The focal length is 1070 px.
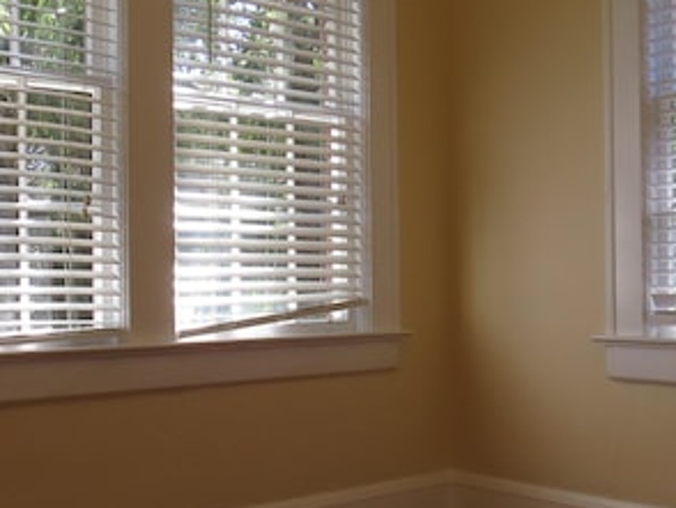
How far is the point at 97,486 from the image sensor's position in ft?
9.92

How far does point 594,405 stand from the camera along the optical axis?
143 inches

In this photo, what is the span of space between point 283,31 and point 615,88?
110cm

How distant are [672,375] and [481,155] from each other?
1077 mm

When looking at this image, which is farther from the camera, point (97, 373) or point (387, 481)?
point (387, 481)

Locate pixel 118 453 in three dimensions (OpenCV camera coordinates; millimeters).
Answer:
(-641, 584, 3077)

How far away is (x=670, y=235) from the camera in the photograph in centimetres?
344

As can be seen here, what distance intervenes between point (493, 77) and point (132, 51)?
4.74ft

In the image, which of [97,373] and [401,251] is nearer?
[97,373]

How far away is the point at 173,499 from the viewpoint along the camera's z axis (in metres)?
3.20

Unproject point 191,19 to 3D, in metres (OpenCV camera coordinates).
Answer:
(-0.46, -0.73, 3.31)

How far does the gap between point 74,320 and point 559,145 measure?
5.79 ft

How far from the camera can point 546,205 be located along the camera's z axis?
377 centimetres

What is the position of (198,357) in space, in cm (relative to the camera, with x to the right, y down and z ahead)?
(-43, 32, 325)

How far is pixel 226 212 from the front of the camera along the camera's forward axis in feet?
11.1

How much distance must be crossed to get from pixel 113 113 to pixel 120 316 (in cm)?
59

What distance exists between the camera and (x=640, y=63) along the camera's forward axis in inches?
137

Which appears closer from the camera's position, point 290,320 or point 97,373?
point 97,373

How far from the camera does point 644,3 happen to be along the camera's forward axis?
11.5 feet

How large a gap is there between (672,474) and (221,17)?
2030 mm

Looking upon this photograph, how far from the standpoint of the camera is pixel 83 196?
9.92ft
